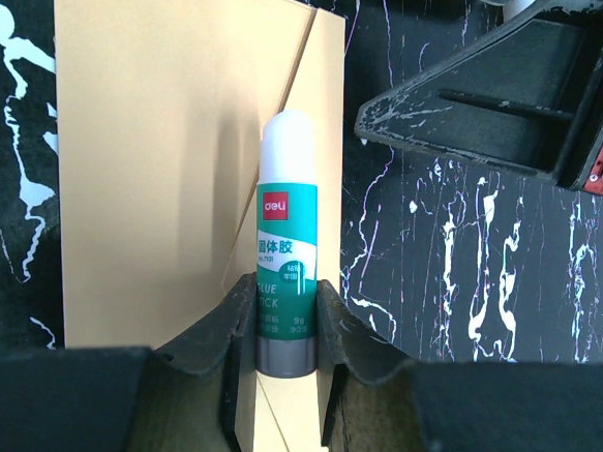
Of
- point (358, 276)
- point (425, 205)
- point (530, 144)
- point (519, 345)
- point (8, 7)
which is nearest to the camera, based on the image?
point (8, 7)

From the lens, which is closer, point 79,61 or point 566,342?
point 79,61

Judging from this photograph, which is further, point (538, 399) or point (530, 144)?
point (530, 144)

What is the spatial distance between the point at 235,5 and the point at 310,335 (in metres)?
0.12

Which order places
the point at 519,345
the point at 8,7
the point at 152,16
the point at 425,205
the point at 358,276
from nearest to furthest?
the point at 8,7
the point at 152,16
the point at 358,276
the point at 425,205
the point at 519,345

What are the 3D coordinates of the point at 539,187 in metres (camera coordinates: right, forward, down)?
(0.182, 0.310, -0.029)

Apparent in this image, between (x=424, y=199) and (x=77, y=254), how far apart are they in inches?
6.68

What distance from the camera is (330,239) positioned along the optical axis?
17.8cm

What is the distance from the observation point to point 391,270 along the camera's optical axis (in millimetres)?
205

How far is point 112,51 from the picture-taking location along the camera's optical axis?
0.12m

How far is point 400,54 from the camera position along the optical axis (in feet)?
0.67

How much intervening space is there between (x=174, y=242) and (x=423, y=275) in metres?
0.14

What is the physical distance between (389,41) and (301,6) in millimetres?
55

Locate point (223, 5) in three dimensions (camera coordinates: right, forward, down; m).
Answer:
(-0.027, 0.143, -0.078)

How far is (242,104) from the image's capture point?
5.86 inches

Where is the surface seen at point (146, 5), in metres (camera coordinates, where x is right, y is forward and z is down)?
(-0.049, 0.127, -0.069)

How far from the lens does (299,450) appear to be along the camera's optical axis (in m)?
0.17

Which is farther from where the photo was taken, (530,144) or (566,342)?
(566,342)

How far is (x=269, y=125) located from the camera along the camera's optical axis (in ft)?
0.41

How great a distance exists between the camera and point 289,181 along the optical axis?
0.12m

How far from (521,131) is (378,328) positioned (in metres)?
0.11

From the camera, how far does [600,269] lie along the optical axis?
40.5cm

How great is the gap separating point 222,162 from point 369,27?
0.10 meters
